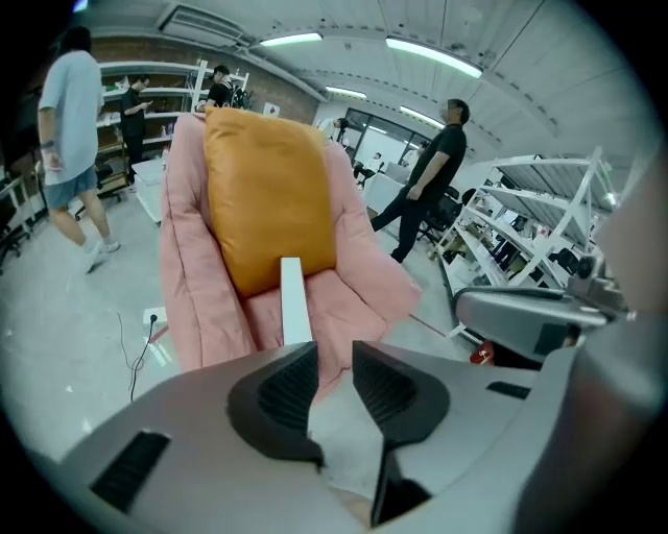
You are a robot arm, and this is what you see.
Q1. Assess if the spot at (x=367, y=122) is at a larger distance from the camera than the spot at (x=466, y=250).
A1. Yes.

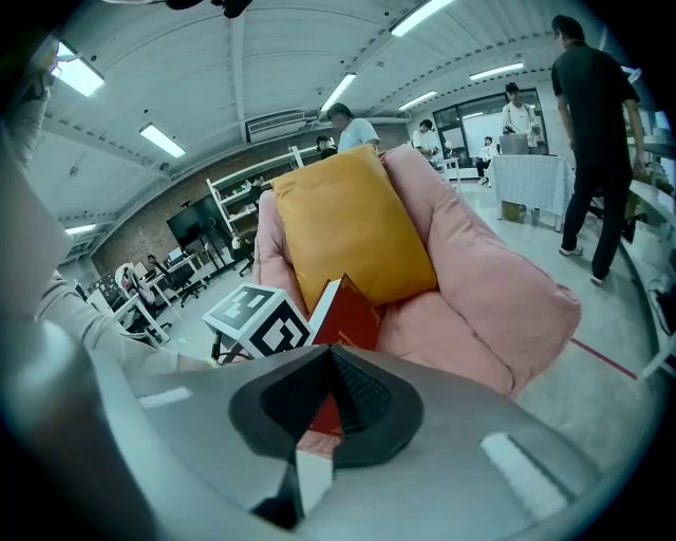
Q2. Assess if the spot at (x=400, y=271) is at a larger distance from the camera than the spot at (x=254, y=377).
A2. Yes.

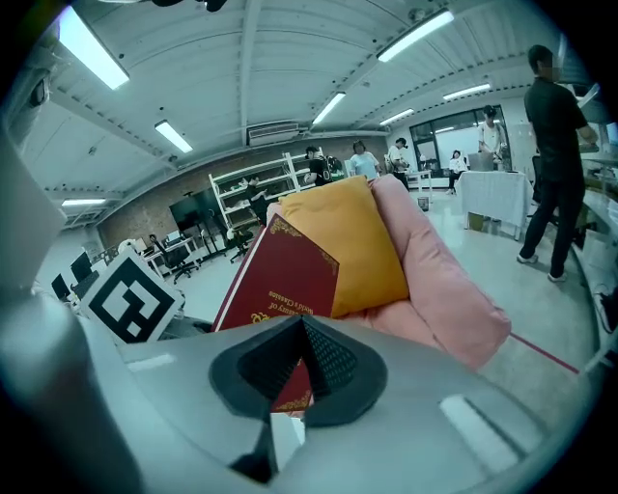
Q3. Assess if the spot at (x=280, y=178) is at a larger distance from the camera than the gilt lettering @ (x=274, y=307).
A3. Yes.

